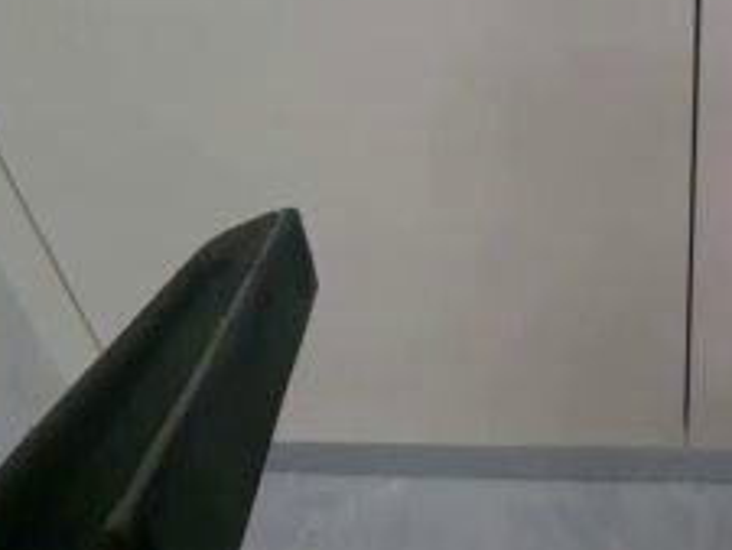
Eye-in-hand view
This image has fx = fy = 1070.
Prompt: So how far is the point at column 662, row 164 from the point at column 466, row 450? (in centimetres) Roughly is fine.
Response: 35 centimetres

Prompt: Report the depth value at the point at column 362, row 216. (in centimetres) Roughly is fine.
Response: 64 centimetres

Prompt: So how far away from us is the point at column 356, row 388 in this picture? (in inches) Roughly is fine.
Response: 30 inches

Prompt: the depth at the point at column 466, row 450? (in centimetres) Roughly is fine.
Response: 84 centimetres

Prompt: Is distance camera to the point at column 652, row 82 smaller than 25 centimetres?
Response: No

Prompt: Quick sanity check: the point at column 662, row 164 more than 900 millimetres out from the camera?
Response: No

